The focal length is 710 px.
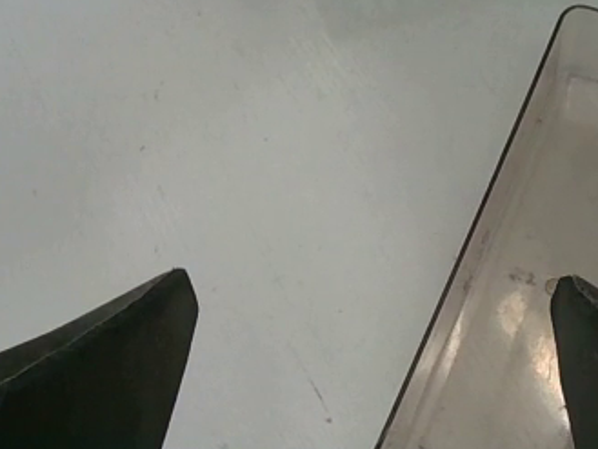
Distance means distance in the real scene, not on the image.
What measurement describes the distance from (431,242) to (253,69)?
0.146 meters

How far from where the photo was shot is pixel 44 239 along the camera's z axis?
0.413 meters

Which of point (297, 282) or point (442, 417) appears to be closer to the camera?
point (442, 417)

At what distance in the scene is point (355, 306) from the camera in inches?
13.93

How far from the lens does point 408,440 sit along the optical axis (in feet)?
1.072

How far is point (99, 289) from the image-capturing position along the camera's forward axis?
394mm

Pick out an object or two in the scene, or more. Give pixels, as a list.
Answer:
- clear tiered tray [540,295]

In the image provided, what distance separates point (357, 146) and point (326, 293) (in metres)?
0.081

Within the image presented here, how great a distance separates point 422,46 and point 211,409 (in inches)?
8.70

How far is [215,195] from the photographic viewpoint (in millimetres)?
394

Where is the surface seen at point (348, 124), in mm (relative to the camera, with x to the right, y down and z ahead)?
(27, -54, 386)

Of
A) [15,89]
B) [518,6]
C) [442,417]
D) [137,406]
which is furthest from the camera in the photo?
[15,89]

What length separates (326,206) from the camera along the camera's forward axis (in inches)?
14.74

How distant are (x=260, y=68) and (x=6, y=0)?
182 millimetres

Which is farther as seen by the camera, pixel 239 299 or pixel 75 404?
pixel 239 299

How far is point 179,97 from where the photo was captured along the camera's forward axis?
41.9cm

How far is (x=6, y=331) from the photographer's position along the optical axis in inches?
15.79

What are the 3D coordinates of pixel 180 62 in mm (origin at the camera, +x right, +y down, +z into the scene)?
(-67, -94, 427)
